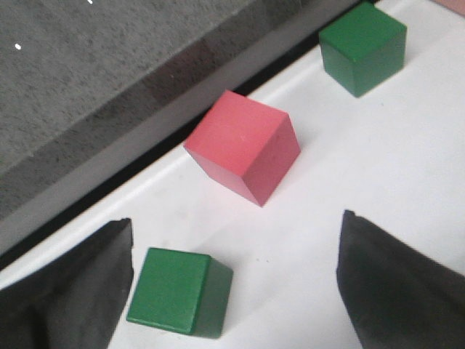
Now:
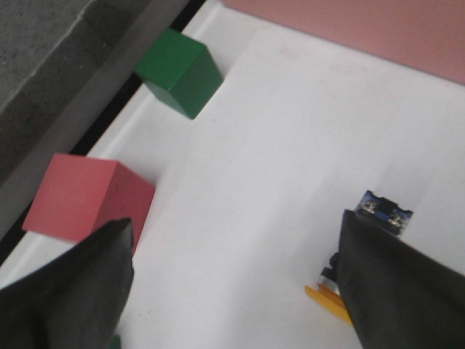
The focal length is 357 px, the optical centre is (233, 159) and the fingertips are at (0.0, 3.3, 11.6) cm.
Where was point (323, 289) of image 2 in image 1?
out of view
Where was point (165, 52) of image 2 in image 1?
[358, 23]
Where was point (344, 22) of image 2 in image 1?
out of view
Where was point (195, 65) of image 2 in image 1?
[388, 42]
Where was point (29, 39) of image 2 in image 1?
out of view
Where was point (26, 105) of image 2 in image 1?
[217, 38]
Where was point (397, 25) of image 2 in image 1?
out of view
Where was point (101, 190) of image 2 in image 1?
[265, 135]
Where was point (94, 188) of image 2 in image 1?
[259, 131]
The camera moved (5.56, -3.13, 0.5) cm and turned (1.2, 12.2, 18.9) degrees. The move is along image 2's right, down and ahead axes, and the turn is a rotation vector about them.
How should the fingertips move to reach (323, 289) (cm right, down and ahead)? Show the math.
In image 1: out of view, so can't triangulate
Estimated depth ≈ 21.5 cm
Right of the camera = (x − centre x) × depth / focal length = (323 − 233) × 21.5 / 357 = 5.4 cm
Down from the camera = (y − centre y) × depth / focal length = (289 − 159) × 21.5 / 357 = 7.8 cm
From the fingertips = (right, down, depth) − fingertips = (5.4, 7.8, 21.5) − (0.0, 3.3, 11.6) = (5.4, 4.5, 9.9) cm
Between the fingers? no
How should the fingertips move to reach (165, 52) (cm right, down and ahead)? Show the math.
In image 1: (358, 23)
Lens distortion: small
Corrected for the turn = (358, 23) rotated by (-1.2, -12.2, -18.9) degrees = (232, 17)
Shift in x = 232 − 165 = 67 px
Pixels from centre = 232 − 233 = -1 px
Depth = (focal length × move right − pixels from centre × move ahead) / shift = (357 × 5.56 − (-1) × 0.5) / 67 = (1984.92 − (-0.5)) / 67 = 1985.42 / 67 = 29.6 cm
Right of the camera = (x − centre x) × depth / focal length = (165 − 233) × 29.6 / 357 = -5.6 cm
Down from the camera = (y − centre y) × depth / focal length = (52 − 159) × 29.6 / 357 = -8.9 cm
From the fingertips = (right, down, depth) − fingertips = (-5.6, -8.9, 29.6) − (0.0, 3.3, 11.6) = (-5.6, -12.2, 18.0) cm
Between the fingers? no
